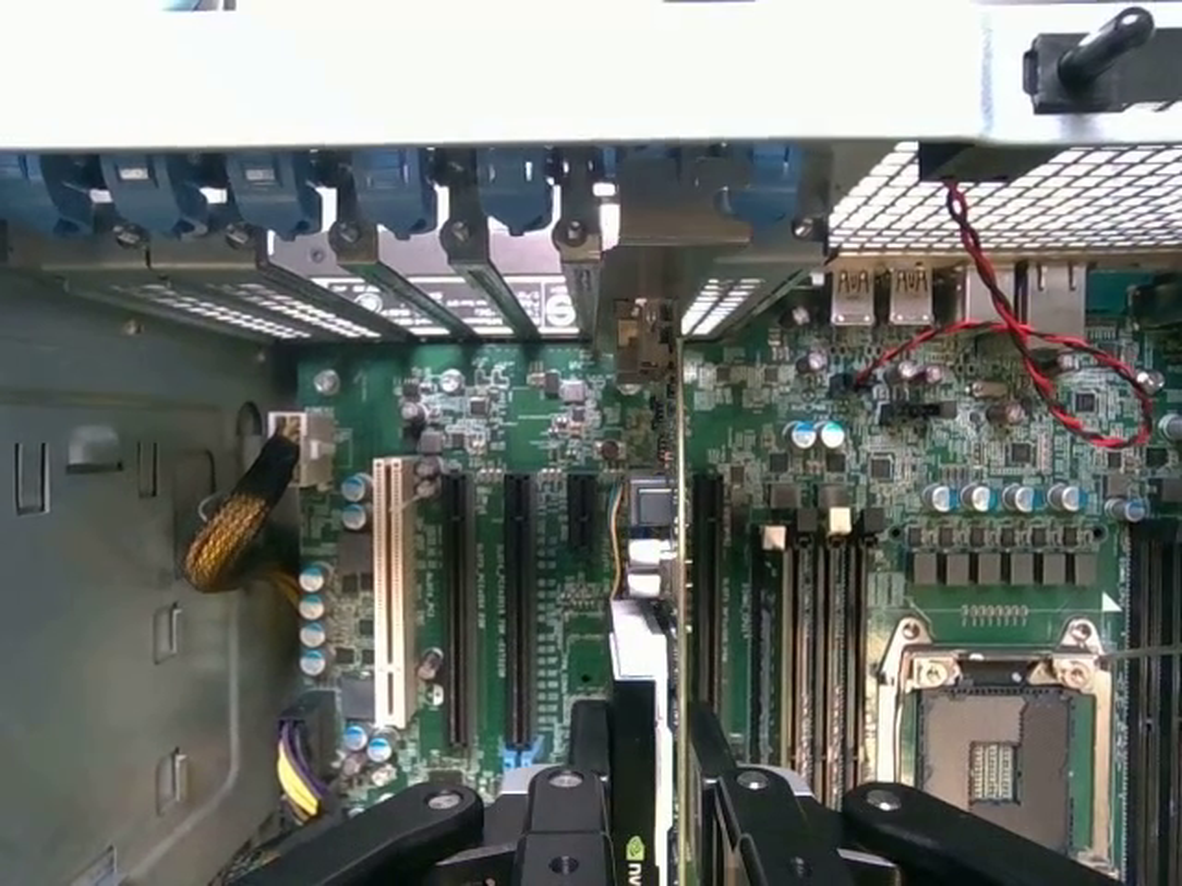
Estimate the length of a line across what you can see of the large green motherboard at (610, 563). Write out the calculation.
True size ≈ 27.4 cm
Edge pixels: (303, 537), (1128, 608)
Size in pixels = sqrt((1128 - 303)^2 + (608 - 537)^2) = 828 px
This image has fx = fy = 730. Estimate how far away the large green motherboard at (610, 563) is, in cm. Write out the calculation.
Distance = focal length * true size / size in pixels = 730 * 27.4 / 828 = 24.2 cm
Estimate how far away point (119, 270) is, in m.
0.134
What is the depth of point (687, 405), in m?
0.240
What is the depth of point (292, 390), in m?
0.249
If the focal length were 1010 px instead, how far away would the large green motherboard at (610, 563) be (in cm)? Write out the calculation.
Distance = focal length * true size / size in pixels = 1010 * 27.4 / 828 = 33.4 cm
